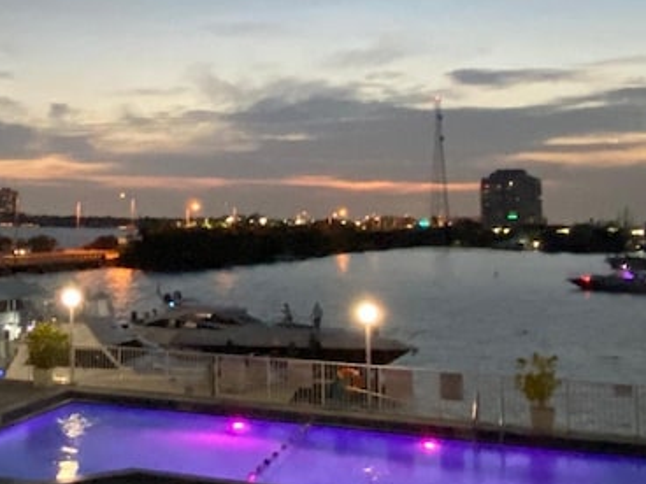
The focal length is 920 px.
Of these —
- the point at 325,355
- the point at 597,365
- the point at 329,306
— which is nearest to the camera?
the point at 325,355

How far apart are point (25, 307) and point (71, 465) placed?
2556 centimetres

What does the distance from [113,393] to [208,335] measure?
26.6 m

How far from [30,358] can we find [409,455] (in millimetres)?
6774

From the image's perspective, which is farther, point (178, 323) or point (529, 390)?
point (178, 323)

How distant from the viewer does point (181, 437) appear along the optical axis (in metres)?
12.5

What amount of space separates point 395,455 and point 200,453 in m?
2.48

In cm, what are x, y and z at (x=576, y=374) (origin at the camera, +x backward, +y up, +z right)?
(-4400, -624, 1198)

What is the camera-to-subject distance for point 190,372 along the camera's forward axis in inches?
902

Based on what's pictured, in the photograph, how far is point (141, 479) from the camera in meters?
9.16

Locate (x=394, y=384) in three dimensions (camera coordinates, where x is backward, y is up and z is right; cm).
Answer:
(-1937, -298, 148)

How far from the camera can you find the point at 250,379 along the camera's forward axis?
20.2m

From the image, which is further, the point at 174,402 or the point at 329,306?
the point at 329,306

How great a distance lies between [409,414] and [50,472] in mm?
4876

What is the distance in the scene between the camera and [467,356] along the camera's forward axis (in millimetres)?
48650

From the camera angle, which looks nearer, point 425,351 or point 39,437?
point 39,437

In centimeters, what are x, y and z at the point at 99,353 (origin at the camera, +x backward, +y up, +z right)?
(-2420, -292, -588)

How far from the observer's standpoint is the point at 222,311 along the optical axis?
4445cm

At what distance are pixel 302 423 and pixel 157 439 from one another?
197 centimetres

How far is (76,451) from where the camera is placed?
1175 cm

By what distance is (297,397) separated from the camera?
18.7m

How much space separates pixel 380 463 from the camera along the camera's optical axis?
11385 mm

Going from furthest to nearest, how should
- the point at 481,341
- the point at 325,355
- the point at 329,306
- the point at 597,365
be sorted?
the point at 329,306
the point at 481,341
the point at 597,365
the point at 325,355
